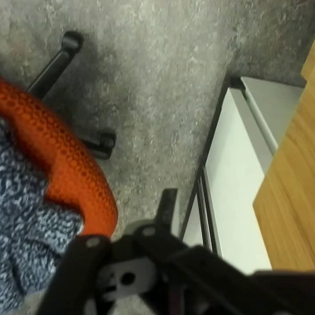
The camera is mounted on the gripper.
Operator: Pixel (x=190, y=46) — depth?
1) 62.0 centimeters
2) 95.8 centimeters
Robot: 2)
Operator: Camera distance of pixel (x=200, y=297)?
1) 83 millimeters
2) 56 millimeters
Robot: 1)
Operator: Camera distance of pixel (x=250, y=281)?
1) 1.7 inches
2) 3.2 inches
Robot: 2)
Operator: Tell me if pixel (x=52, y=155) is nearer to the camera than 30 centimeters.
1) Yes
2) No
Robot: 2)
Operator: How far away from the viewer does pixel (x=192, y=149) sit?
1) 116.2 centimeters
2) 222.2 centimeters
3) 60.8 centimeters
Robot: 1)
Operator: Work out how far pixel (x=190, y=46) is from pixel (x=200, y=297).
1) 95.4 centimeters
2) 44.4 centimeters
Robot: 1)
